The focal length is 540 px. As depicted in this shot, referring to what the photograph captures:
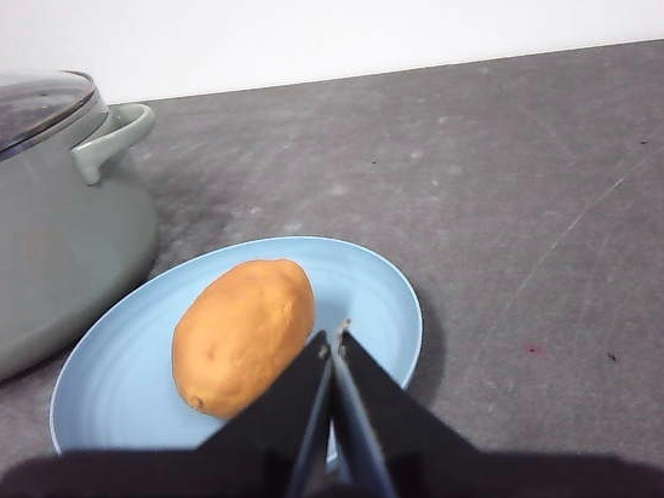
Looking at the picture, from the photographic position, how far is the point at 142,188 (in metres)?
0.393

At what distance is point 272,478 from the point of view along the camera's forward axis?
61 millimetres

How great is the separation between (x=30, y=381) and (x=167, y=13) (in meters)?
0.612

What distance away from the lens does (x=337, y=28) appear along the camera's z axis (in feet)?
2.429

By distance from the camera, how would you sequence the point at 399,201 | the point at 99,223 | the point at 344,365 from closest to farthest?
the point at 344,365
the point at 99,223
the point at 399,201

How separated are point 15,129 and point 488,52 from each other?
1.828 feet

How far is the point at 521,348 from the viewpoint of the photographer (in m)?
0.287

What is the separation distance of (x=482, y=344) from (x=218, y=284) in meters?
0.145

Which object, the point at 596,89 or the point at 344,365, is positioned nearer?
the point at 344,365

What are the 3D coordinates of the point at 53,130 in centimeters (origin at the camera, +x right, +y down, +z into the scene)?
(-16.1, -6.9, 31.7)

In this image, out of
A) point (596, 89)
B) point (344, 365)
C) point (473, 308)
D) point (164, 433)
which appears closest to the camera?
point (344, 365)

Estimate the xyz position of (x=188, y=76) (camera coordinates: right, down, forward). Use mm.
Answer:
(-220, -264, 835)

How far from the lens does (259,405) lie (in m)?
0.093

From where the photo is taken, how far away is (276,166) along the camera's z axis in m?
0.554

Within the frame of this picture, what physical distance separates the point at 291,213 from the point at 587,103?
310 millimetres

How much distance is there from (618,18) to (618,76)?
13.3 cm

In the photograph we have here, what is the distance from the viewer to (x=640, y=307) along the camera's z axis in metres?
0.295

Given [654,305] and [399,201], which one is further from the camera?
[399,201]

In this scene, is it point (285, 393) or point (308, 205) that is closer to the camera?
point (285, 393)

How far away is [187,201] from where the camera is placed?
52.3cm

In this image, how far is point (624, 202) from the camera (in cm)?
37.8

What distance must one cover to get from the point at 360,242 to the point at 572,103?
288 mm

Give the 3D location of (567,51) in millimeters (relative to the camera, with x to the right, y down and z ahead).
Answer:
(290, -244, 671)
